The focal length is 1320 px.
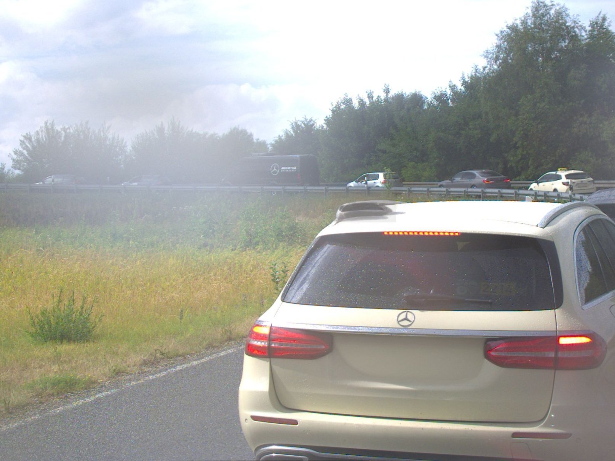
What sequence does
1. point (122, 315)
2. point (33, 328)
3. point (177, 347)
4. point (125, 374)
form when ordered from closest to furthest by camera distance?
1. point (125, 374)
2. point (177, 347)
3. point (33, 328)
4. point (122, 315)

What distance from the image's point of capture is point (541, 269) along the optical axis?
5.58 meters

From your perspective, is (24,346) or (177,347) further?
(24,346)

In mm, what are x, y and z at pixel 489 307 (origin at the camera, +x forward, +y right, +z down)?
(5563, 766, 325)

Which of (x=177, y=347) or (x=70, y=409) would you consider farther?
(x=177, y=347)

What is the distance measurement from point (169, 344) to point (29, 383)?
2.86m

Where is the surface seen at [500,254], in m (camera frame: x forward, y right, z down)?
(5.57, 0.81, 0.10)

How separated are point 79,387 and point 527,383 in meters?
5.59

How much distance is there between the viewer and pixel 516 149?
262 feet

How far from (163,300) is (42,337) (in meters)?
4.56

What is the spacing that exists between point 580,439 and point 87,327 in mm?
9969

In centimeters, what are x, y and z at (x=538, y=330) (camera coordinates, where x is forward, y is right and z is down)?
(553, 97, 42)

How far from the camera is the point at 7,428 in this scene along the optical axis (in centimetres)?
877

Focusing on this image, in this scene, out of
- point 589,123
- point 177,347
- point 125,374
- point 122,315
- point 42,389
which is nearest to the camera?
point 42,389

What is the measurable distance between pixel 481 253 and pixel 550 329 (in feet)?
1.41

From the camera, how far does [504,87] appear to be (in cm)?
8001

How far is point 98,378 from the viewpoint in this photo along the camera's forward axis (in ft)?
34.9

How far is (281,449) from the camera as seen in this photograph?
5728mm

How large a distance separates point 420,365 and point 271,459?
2.53ft

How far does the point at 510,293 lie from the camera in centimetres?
550

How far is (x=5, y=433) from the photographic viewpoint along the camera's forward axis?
8.59 meters

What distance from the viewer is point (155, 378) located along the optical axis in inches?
436

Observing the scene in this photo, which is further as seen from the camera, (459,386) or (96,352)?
(96,352)
